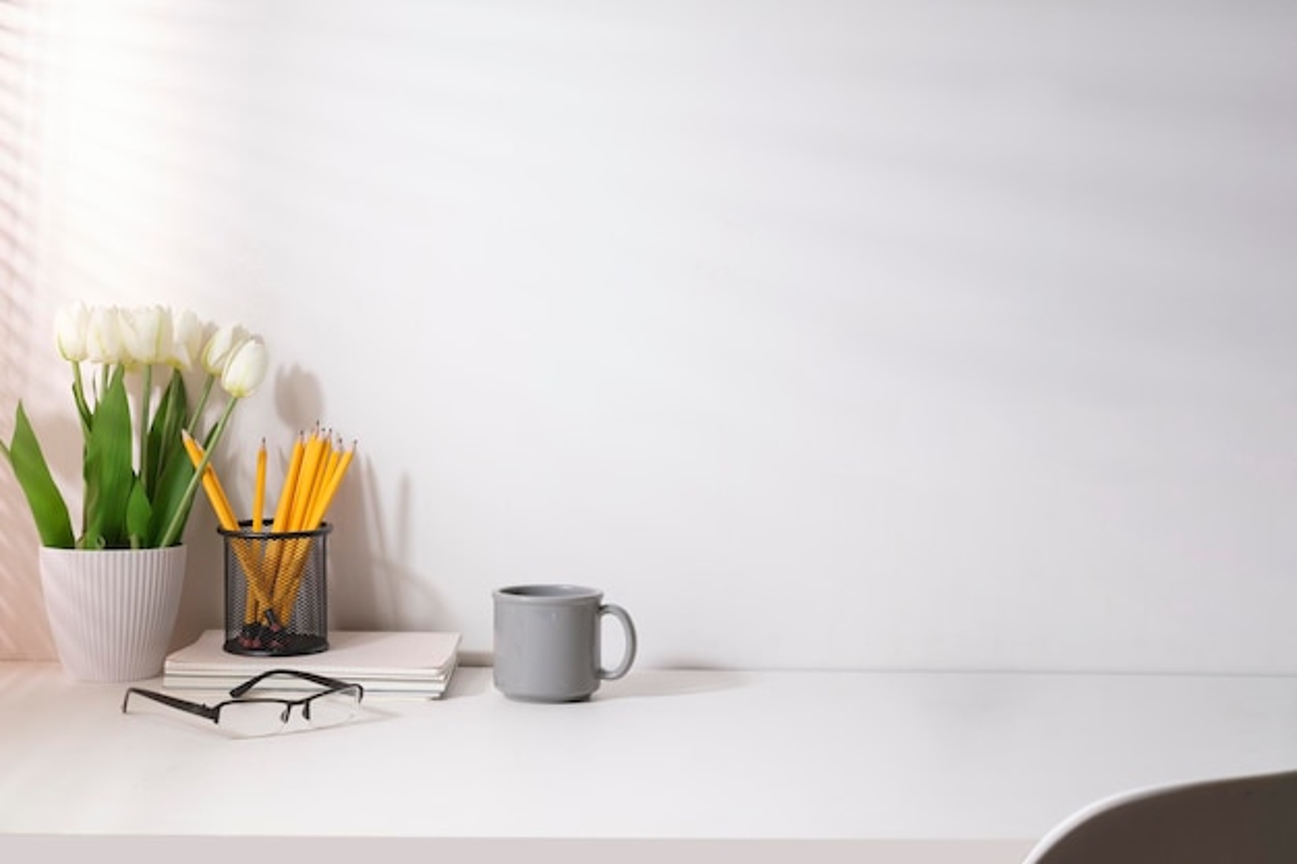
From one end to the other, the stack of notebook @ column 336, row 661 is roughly 0.2 m.
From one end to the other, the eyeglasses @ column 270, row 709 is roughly 0.2 m.
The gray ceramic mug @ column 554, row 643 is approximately 0.1 m in width.
